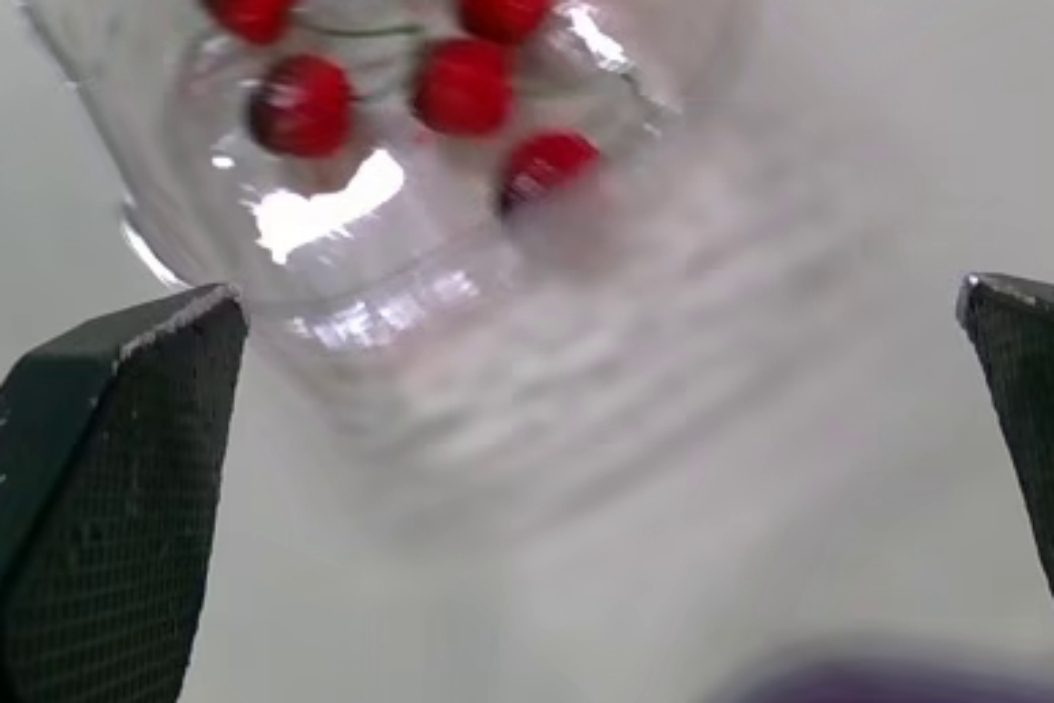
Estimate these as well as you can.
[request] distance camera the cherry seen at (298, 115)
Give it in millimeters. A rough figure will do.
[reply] 288
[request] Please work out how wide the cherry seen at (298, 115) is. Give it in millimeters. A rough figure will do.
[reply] 27
